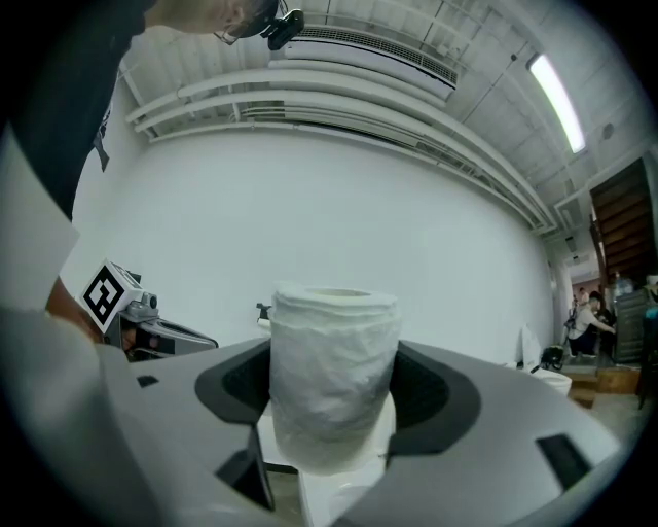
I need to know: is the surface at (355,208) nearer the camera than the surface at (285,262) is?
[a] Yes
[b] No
[b]
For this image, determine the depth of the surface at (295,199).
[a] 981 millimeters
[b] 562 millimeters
[a]
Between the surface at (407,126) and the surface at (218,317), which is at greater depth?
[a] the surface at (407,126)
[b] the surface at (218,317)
[a]
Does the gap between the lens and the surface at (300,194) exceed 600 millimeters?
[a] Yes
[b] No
[a]
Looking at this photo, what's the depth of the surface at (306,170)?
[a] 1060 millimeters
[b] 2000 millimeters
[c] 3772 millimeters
[a]
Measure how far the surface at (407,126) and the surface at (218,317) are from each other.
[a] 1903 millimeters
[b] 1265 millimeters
[a]
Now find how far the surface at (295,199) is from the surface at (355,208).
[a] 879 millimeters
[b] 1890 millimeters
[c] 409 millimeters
[c]
